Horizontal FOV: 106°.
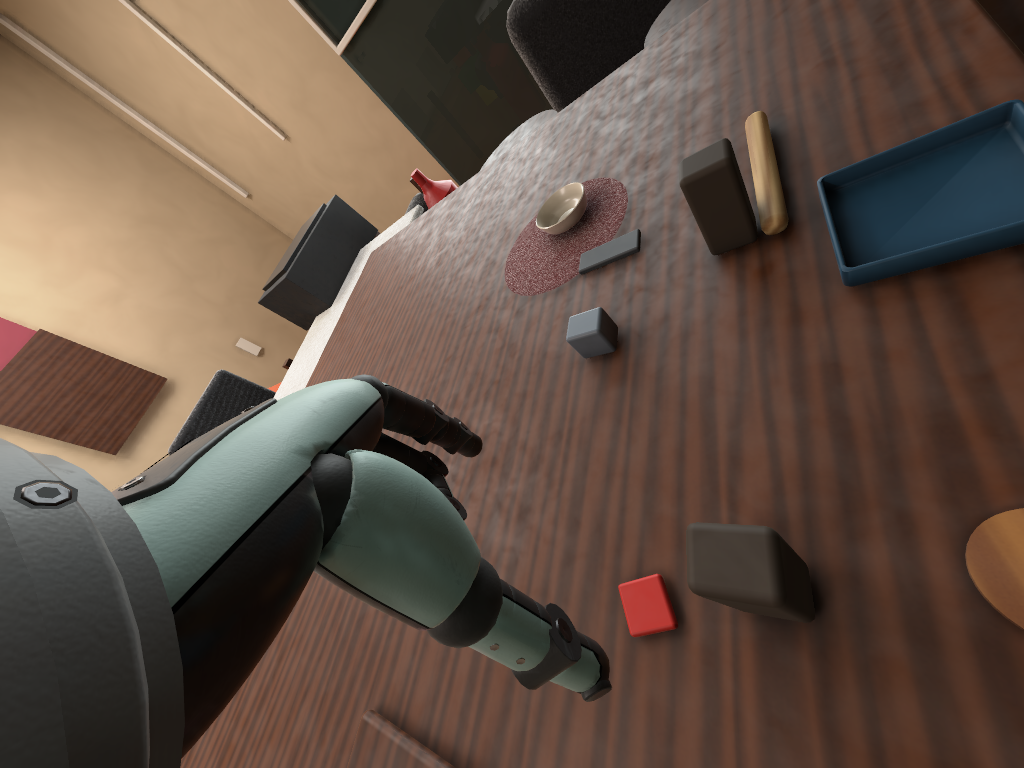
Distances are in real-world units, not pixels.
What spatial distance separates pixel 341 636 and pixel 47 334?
3940mm

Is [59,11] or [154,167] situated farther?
[154,167]

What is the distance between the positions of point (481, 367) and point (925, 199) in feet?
2.189

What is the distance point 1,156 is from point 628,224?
15.866ft

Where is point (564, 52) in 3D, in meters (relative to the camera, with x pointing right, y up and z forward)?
(0.259, 1.633, 1.897)

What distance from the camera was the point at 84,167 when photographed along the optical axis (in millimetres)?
3242

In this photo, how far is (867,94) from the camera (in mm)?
524

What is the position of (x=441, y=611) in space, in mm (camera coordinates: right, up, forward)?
(-14, -45, 77)

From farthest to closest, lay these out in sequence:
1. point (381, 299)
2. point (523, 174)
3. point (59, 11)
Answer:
point (59, 11) > point (381, 299) > point (523, 174)

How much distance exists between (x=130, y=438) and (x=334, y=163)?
2898 mm

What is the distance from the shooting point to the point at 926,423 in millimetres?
334

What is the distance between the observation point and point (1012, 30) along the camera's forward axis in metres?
0.519

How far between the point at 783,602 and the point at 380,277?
1646mm

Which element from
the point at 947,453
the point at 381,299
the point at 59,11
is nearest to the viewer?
the point at 947,453

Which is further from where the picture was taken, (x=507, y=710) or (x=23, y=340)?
(x=23, y=340)

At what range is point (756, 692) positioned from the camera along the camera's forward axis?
1.065ft

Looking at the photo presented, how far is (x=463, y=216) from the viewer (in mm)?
1308

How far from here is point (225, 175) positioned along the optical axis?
3820 millimetres

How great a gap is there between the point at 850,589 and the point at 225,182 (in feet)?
16.986

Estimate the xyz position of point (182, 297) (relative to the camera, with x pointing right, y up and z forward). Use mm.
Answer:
(-3072, 806, 3591)

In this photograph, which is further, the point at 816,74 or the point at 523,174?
the point at 523,174

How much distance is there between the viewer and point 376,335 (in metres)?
1.312

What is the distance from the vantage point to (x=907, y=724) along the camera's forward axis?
0.883 feet
